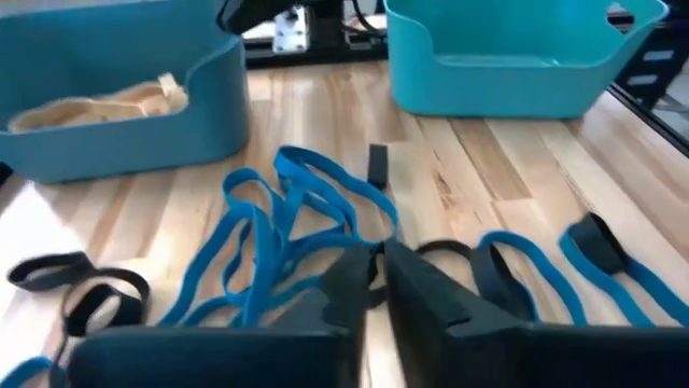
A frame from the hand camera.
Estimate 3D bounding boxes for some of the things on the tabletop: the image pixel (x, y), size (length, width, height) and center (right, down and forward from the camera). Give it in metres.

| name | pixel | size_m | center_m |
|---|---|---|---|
| black strap | [378, 166] | [0.048, 0.019, 0.017] | [0.033, -0.025, 0.354] |

